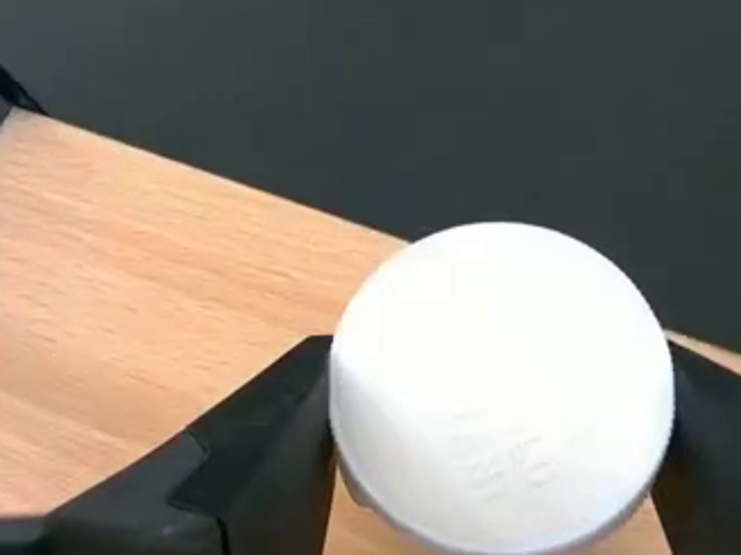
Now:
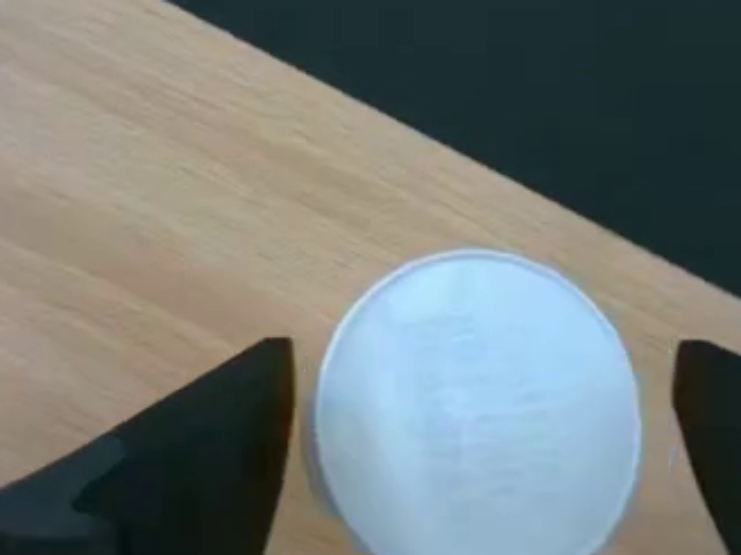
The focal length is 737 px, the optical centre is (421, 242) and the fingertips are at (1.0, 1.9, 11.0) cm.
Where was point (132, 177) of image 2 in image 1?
[215, 358]
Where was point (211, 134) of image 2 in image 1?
[286, 304]
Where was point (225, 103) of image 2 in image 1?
[293, 270]
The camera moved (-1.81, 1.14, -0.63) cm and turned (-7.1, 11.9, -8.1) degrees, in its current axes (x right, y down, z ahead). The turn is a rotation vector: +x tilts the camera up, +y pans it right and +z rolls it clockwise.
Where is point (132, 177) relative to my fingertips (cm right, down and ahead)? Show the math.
Match in image 1: (215, 358)
Lens distortion: small
Without the rotation = (215, 358) rotated by (7.1, -11.9, 8.1) degrees = (31, 228)
Disparity in x = 31 − 132 = -101 px
Pixels from centre = 31 − 421 = -390 px
Depth = (focal length × move right − pixels from centre × move ahead) ÷ disparity = (737 × (-1.81) − (-390) × (-0.63)) ÷ (-101) = (-1333.97 − 245.7) ÷ (-101) = -1579.67 ÷ (-101) = 15.6 cm
Right of the camera = (x − centre x) × depth ÷ focal length = (132 − 421) × 15.6 ÷ 737 = -6.1 cm
Down from the camera = (y − centre y) × depth ÷ focal length = (177 − 242) × 15.6 ÷ 737 = -1.4 cm
Offset = (right, down, depth) − fingertips = (-6.1, -1.4, 15.6) − (1.0, 1.9, 11.0) = (-7.1, -3.3, 4.6) cm
Between the fingers? no
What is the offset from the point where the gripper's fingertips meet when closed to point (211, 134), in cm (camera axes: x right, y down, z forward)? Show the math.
Match in image 1: (286, 304)
Lens distortion: small
Without the rotation = (286, 304) rotated by (7.1, -11.9, 8.1) degrees = (118, 181)
Disparity in x = 118 − 211 = -93 px
Pixels from centre = 118 − 421 = -303 px
Depth = (focal length × move right − pixels from centre × move ahead) ÷ disparity = (737 × (-1.81) − (-303) × (-0.63)) ÷ (-93) = (-1333.97 − 190.89) ÷ (-93) = -1524.86 ÷ (-93) = 16.4 cm
Right of the camera = (x − centre x) × depth ÷ focal length = (211 − 421) × 16.4 ÷ 737 = -4.7 cm
Down from the camera = (y − centre y) × depth ÷ focal length = (134 − 242) × 16.4 ÷ 737 = -2.4 cm
Offset = (right, down, depth) − fingertips = (-4.7, -2.4, 16.4) − (1.0, 1.9, 11.0) = (-5.7, -4.3, 5.4) cm
Between the fingers? no
